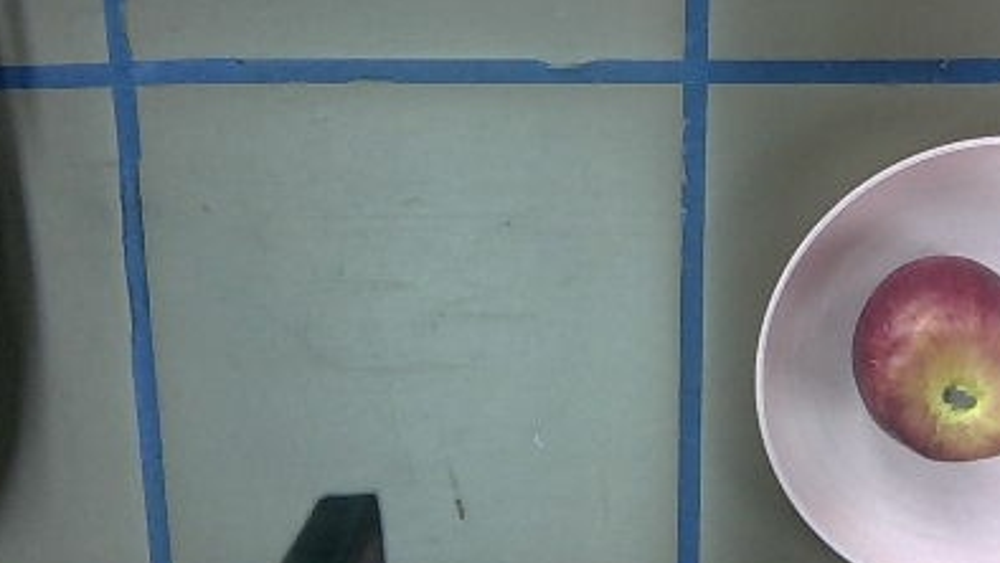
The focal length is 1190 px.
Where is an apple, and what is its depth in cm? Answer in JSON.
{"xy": [950, 348], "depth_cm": 43.1}
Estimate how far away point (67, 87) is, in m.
0.495
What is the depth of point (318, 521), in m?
0.134
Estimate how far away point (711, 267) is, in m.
0.502
